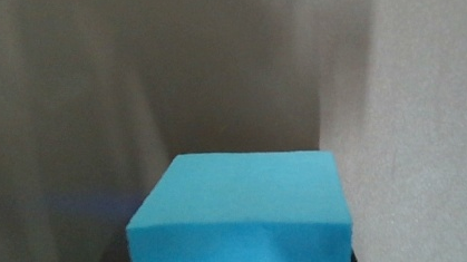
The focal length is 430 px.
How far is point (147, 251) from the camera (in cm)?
12.0
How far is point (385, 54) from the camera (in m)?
0.173
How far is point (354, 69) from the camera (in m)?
0.176
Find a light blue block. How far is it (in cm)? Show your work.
Location: (239, 238)
Edge pixels: (132, 260), (349, 260)
Size in pixels = 349 - 132 = 217 px
Physical size ≈ 6.1 cm
Depth = focal length · physical size / size in pixels = 430 · 6.1 / 217 = 12.1 cm
